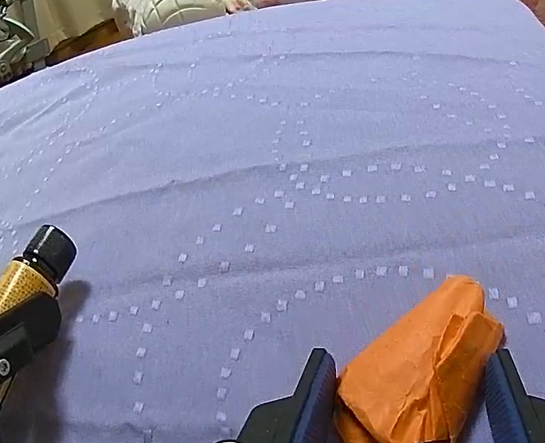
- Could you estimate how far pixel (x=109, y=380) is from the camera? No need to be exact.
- Around 0.15 meters
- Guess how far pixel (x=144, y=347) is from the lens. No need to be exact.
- Around 0.16 meters
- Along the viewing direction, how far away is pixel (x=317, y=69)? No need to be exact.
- Around 0.26 meters
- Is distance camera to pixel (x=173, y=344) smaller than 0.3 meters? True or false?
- True
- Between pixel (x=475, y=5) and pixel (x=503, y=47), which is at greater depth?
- Pixel (x=475, y=5)
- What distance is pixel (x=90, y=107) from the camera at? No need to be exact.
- Around 0.32 meters
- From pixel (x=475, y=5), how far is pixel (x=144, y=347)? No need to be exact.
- Around 0.29 meters
